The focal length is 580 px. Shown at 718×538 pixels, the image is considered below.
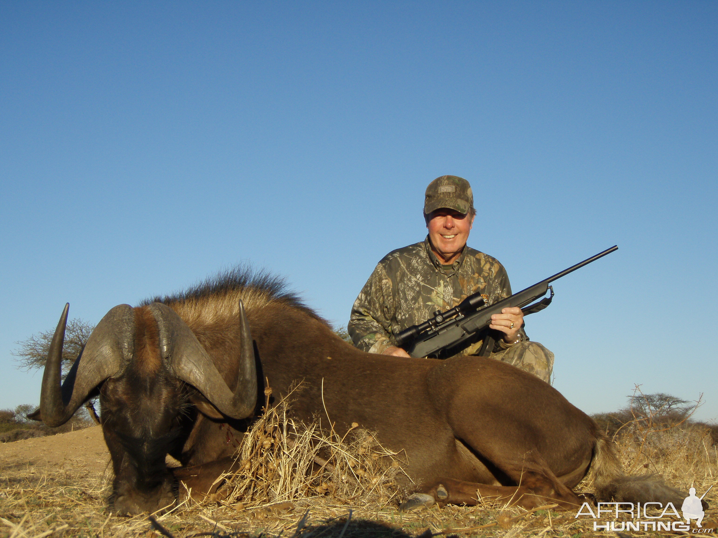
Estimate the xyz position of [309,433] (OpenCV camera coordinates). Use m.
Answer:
(-0.36, 1.19, 4.19)

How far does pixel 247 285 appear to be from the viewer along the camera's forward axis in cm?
517

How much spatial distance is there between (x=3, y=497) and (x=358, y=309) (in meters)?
3.81

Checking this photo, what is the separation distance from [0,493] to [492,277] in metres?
5.18

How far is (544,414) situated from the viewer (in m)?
4.36

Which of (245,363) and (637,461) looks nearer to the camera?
(245,363)

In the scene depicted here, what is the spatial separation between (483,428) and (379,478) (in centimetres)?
83

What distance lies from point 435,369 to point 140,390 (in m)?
2.19

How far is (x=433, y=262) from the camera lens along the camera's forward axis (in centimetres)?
685

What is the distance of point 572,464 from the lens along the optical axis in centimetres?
445

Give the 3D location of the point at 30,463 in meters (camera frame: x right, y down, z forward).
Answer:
(-4.58, 2.72, 8.08)

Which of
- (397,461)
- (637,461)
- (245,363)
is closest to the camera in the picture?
(245,363)

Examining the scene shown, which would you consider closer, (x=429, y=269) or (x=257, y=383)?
(x=257, y=383)

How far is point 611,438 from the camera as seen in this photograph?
16.6 feet

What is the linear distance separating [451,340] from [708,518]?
2745 mm

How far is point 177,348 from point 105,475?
243 centimetres

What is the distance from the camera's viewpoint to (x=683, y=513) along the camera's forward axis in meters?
3.52

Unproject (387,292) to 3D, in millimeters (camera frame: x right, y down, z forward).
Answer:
(327, 272, 6715)

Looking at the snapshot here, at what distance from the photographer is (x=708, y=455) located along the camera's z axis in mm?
6043

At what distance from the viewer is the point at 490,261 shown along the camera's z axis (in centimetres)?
696

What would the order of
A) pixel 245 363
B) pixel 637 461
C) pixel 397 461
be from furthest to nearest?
pixel 637 461, pixel 397 461, pixel 245 363

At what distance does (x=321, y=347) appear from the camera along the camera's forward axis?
4.87 metres
